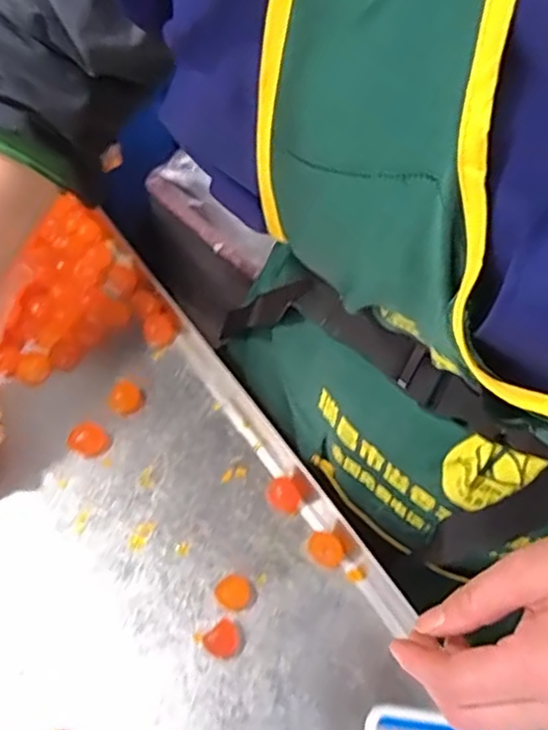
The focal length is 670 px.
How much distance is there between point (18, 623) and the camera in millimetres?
454

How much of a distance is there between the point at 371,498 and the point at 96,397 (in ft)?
0.789

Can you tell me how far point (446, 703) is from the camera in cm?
28.6

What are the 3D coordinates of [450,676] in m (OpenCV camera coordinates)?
(0.075, 0.131, 0.275)

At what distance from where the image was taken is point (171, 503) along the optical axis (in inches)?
19.46

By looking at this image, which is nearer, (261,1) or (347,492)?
(261,1)

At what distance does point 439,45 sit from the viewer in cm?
18.5

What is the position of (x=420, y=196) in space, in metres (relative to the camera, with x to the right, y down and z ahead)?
(0.045, -0.051, 0.213)

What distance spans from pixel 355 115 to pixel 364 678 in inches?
14.06

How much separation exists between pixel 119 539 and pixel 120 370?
0.142m

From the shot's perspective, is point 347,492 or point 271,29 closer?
point 271,29

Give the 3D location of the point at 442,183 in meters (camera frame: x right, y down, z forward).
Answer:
(0.050, -0.053, 0.205)

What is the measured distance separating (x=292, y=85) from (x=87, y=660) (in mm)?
382

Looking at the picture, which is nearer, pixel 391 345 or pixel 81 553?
pixel 391 345

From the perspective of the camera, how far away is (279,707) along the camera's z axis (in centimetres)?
42.1

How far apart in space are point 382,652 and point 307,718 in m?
0.065

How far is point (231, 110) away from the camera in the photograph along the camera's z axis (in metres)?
0.262

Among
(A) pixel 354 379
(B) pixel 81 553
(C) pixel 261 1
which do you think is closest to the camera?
(C) pixel 261 1

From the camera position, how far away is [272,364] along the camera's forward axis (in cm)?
47.3

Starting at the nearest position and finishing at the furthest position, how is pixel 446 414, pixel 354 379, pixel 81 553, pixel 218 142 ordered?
pixel 218 142 < pixel 446 414 < pixel 354 379 < pixel 81 553

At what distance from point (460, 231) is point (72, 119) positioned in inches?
11.05

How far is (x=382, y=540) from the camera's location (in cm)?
44.6

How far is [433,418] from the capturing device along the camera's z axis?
0.347 meters
